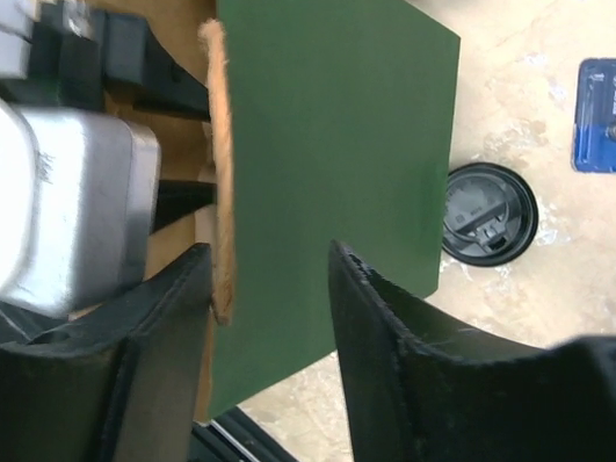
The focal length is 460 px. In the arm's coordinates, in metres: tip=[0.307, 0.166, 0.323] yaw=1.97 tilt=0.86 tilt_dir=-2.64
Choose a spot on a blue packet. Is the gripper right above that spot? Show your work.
Blue packet: pixel (603, 122)
Spot straight below the gripper: (283, 233)
Error right in the picture: about 0.272 m
Error up in the picture: about 0.079 m
Picture right, in the arm's axes = (cos(yaw), sin(yaw)) = (cos(1.97), sin(1.97)) = (-0.389, 0.921)
Picture up, in the arm's axes = (-sin(yaw), cos(yaw)) = (-0.921, -0.389)
Move = error right * picture right + error up * picture up = 0.272 * (-0.389, 0.921) + 0.079 * (-0.921, -0.389) = (-0.179, 0.220) m
Goal = tip + move = (0.307, 0.166) + (-0.179, 0.220) = (0.128, 0.386) m
Distance to move = sqrt((-0.179)^2 + 0.220^2) = 0.284 m
Lined up (within 0.02 m)? 0.284 >= 0.02, so no
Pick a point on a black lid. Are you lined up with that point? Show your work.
Black lid: pixel (490, 223)
Spot straight below the gripper: (283, 233)
Error right in the picture: about 0.167 m
Error up in the picture: about -0.013 m (measured parallel to the ground, though from here the point appears above the landing spot)
Picture right, in the arm's axes = (cos(yaw), sin(yaw)) = (cos(1.97), sin(1.97)) = (-0.389, 0.921)
Picture up, in the arm's axes = (-sin(yaw), cos(yaw)) = (-0.921, -0.389)
Move = error right * picture right + error up * picture up = 0.167 * (-0.389, 0.921) + (-0.013) * (-0.921, -0.389) = (-0.053, 0.159) m
Goal = tip + move = (0.307, 0.166) + (-0.053, 0.159) = (0.254, 0.325) m
Distance to move = sqrt((-0.053)^2 + 0.159^2) = 0.168 m
Lined up (within 0.02 m)? 0.168 >= 0.02, so no
